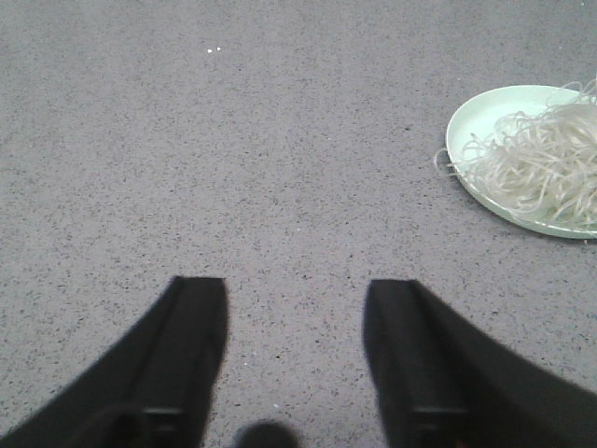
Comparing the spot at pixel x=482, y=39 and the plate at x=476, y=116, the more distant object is the spot at pixel x=482, y=39.
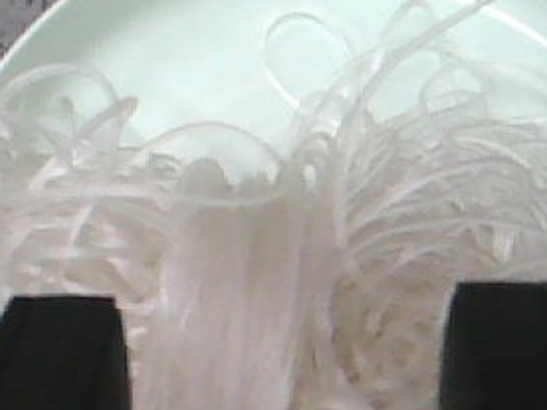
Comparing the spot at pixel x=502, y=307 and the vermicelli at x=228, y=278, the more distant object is the vermicelli at x=228, y=278.
